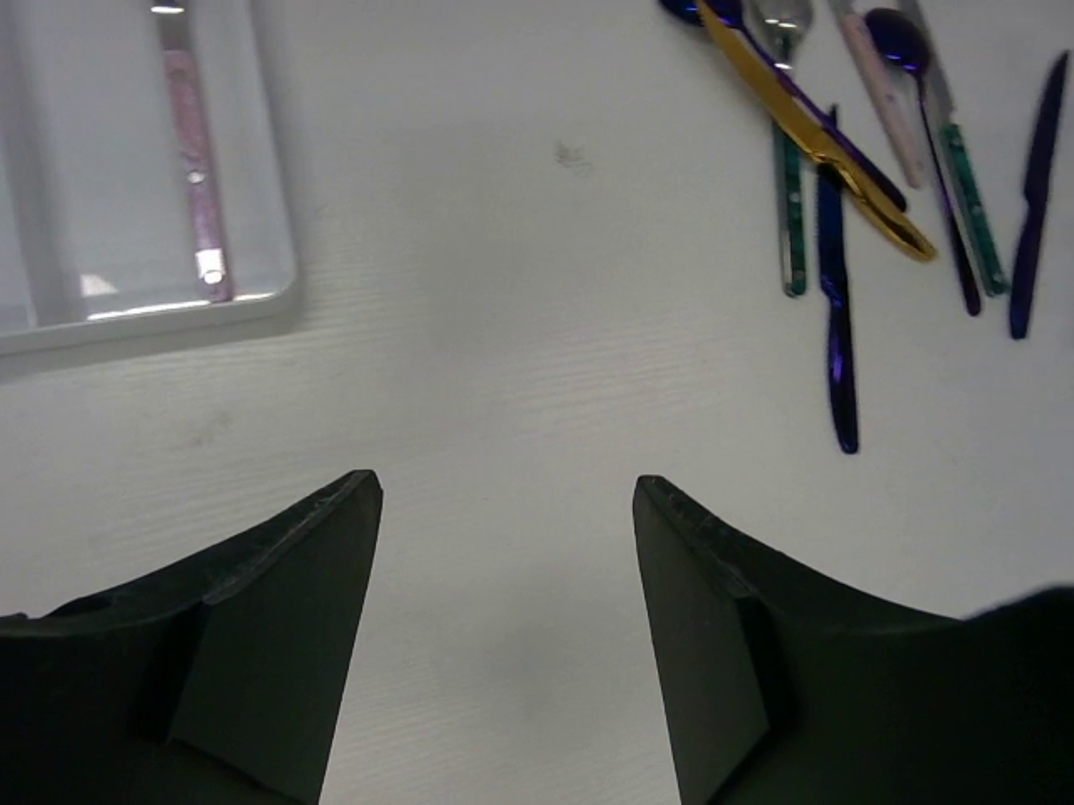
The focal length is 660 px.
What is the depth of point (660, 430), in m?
0.358
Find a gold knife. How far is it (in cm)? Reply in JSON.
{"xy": [802, 129], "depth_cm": 37.8}
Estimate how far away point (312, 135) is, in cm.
32.0
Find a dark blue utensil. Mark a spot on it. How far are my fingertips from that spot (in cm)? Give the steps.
Where the fingertips would meet: at (506, 487), depth ≈ 14.9 cm
Dark blue utensil: at (829, 188), depth ≈ 39.1 cm
Ahead = object depth - fingertip depth = 39.1 - 14.9 = 24.2 cm
Right of the fingertips ≈ 18.5 cm
Down from the fingertips ≈ -15.2 cm
Total distance = √(ahead² + right² + down²) = √(24.2² + 18.5² + (-15.2)²) = 34.0 cm
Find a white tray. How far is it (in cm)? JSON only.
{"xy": [94, 213], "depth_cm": 29.1}
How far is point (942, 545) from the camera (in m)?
0.402
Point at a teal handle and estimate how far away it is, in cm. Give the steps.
Position in the image: (994, 280)
Edges: (946, 125), (998, 294)
Span in the image = √((998 - 946)² + (294 - 125)²) = 177 px
Actual span ≈ 11.3 cm
Distance from the camera = focal length × actual span / span in the image = 660 × 11.3 / 177 = 42.1 cm
